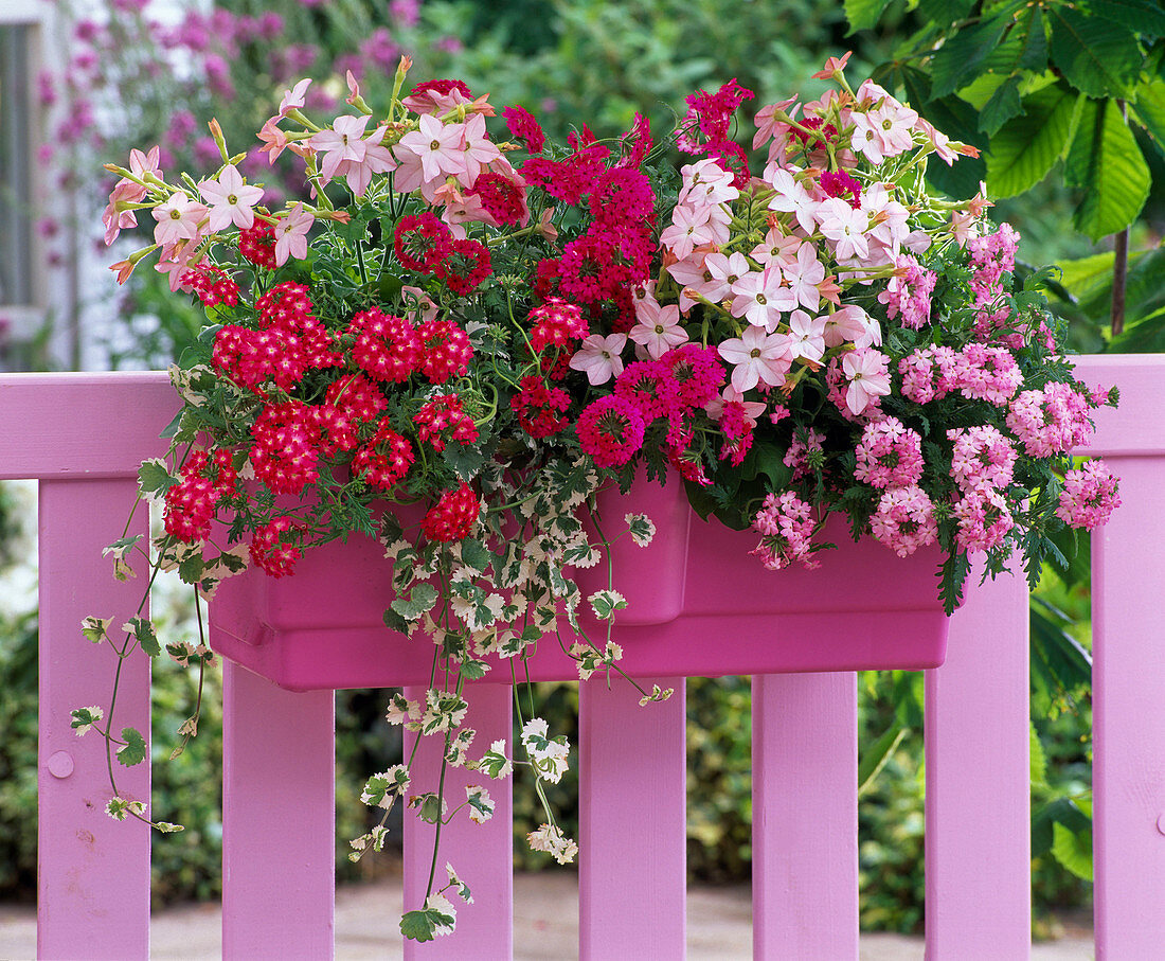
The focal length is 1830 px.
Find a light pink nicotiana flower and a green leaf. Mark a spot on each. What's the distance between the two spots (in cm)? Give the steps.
Light pink nicotiana flower: at (351, 153), depth ~ 138.4 cm
Green leaf: at (1106, 171), depth ~ 196.3 cm
Gap in the image plane ~ 74.1 cm
Depth gap = 196.3 - 138.4 = 57.9 cm
Distance = sqrt(gap in the image plane**2 + depth gap**2) = sqrt(74.1**2 + 57.9**2) = 94.0 cm
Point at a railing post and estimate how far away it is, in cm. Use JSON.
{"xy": [69, 762], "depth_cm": 159.5}
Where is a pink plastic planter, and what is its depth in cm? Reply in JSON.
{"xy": [652, 634], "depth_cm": 152.2}
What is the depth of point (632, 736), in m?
1.66
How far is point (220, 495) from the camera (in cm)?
139.2
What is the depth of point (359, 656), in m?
1.48
